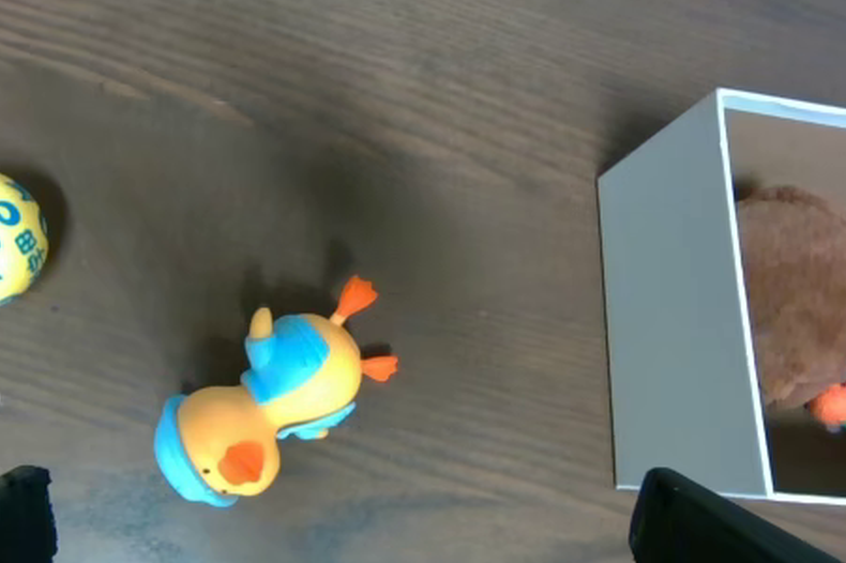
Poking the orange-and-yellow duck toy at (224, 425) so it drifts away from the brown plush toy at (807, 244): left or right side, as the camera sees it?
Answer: right
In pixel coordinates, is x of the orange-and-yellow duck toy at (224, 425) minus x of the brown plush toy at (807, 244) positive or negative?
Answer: negative
